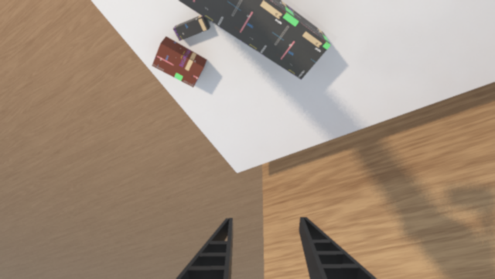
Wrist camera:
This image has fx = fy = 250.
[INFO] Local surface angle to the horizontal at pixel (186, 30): 0°
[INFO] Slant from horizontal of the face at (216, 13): 0°
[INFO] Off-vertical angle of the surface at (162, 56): 90°
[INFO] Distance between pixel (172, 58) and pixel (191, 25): 6 centimetres
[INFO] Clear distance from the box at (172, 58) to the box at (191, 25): 1 centimetre
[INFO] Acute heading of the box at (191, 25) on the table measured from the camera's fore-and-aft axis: 68°
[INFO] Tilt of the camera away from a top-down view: 41°
